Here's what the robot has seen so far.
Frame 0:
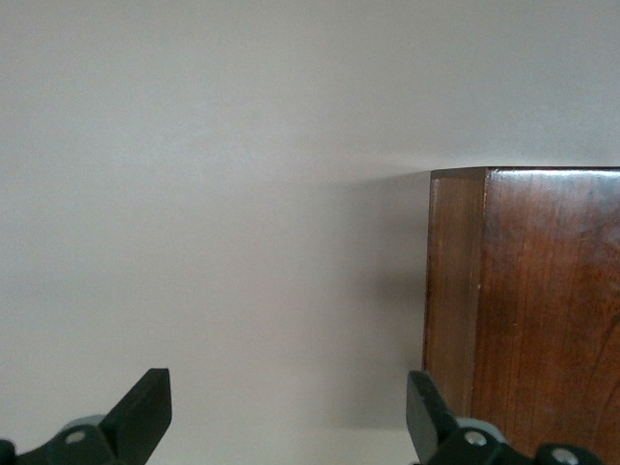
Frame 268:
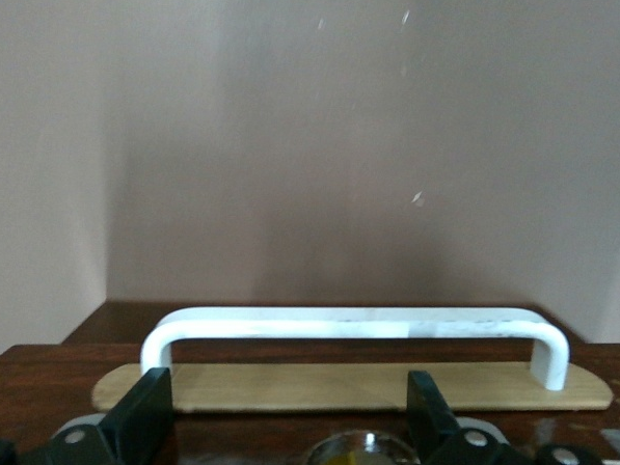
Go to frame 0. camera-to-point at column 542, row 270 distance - 38cm.
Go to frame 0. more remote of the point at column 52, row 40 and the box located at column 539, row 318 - The point at column 52, row 40.
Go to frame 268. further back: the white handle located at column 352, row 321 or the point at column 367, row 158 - The point at column 367, row 158.
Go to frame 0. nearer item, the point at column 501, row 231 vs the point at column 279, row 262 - The point at column 501, row 231.
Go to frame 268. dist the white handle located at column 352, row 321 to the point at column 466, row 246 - 19cm.
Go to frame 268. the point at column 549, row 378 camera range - 17cm.
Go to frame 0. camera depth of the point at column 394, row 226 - 60cm.
